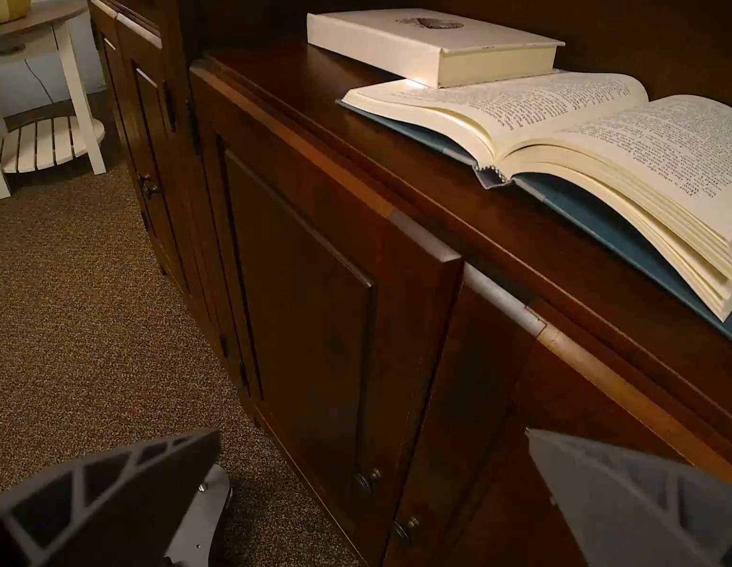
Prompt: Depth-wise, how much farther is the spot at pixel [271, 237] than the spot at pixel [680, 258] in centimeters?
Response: By about 26.1 cm.

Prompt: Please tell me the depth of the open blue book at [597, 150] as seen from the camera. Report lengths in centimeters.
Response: 24.1 cm from the camera.

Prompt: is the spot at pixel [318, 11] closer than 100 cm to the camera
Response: yep

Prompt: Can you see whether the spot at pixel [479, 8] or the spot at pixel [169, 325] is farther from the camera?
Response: The spot at pixel [169, 325] is deeper.

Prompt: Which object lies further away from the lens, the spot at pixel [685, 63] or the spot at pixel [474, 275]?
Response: The spot at pixel [685, 63] is further away.

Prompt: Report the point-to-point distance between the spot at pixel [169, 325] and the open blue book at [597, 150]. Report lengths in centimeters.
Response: 118.3 cm

